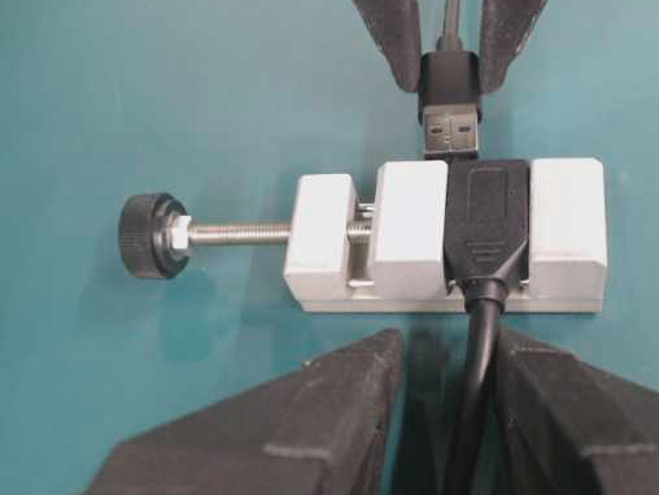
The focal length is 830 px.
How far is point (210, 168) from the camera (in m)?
0.218
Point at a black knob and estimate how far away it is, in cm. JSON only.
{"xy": [148, 259], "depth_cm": 18.1}
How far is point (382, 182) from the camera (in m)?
0.178
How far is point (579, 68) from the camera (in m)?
0.218
